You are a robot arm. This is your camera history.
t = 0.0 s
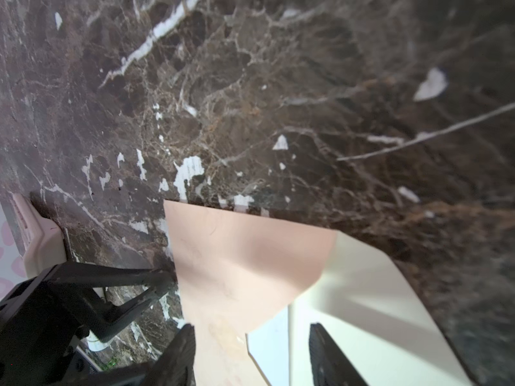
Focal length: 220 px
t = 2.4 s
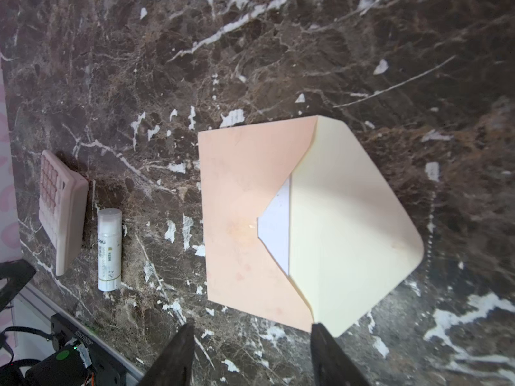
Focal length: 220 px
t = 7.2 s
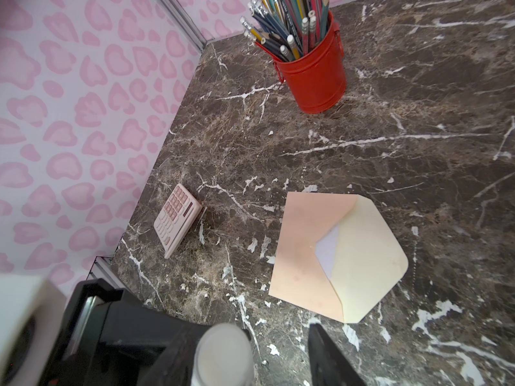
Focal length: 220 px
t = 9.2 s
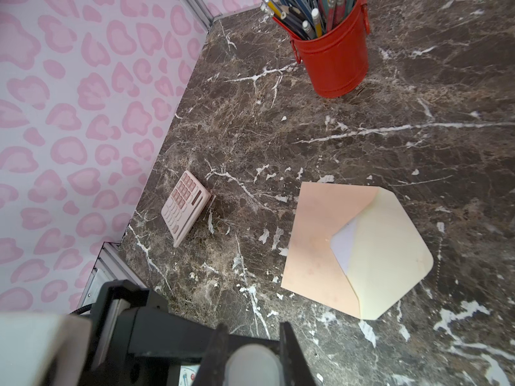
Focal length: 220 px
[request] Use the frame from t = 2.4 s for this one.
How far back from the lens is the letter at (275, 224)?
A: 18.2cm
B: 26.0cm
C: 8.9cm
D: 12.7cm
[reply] A
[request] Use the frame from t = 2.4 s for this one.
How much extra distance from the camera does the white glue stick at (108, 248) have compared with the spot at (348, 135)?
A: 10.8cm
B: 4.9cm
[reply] A
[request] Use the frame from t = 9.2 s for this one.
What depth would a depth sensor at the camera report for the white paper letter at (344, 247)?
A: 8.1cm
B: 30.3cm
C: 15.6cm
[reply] B
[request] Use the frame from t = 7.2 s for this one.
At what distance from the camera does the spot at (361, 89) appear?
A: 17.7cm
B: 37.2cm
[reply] B
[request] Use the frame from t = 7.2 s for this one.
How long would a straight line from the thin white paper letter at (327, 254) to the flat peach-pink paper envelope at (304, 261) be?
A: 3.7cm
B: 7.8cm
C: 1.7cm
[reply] A
